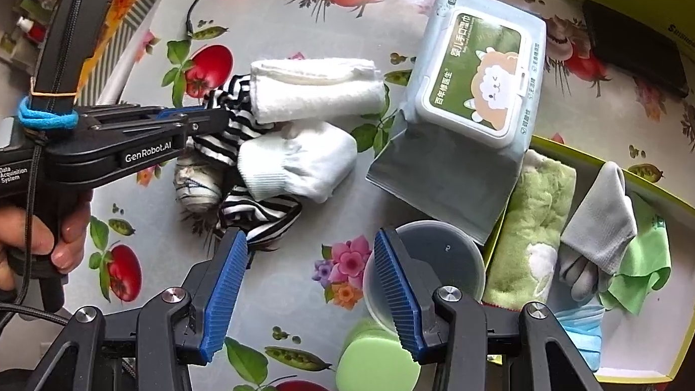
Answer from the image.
Would carrying the light green cloth near (525, 256) to the white towel near (288, 89) move it farther from the camera or closer to the camera?
Farther
What vertical direction in the picture is the white towel near (288, 89) from the light green cloth near (525, 256), up or down?
Up
Is the white towel near (288, 89) too broad to fit between fingers with a 4.3 inches opening? (Y/N)
N
For the white towel near (288, 89), the stationary target, which direction must the light green cloth near (525, 256) be moved horizontally in the image?
Left
